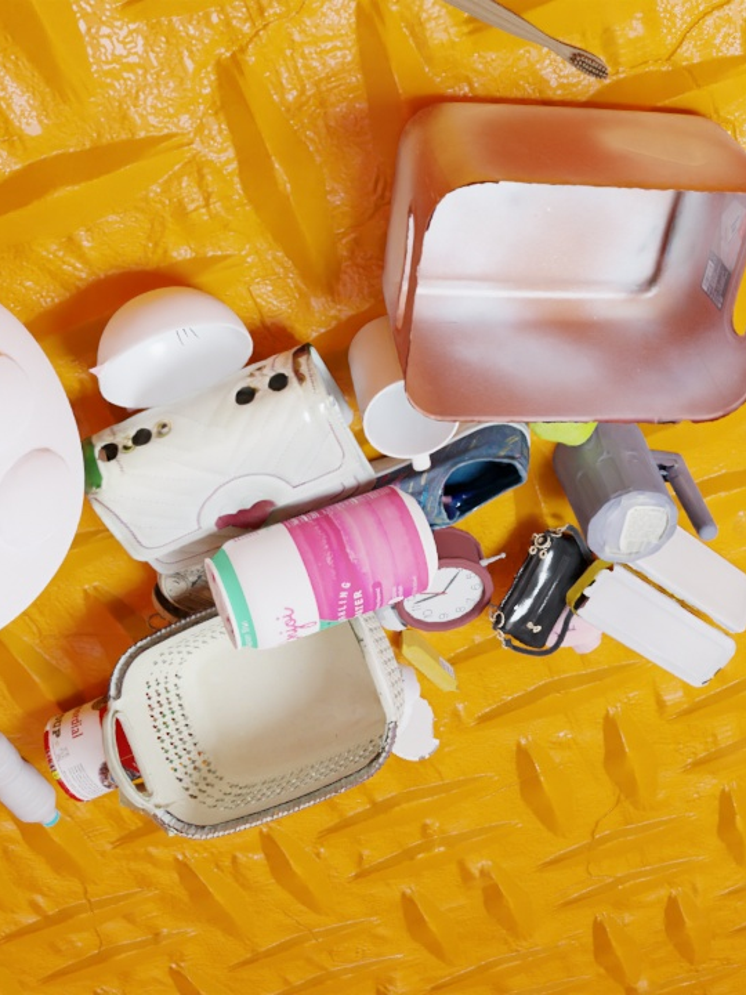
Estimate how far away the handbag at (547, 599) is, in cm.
114.8
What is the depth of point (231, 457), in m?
0.930
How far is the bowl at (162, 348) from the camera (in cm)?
92.8
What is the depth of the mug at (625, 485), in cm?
108.4
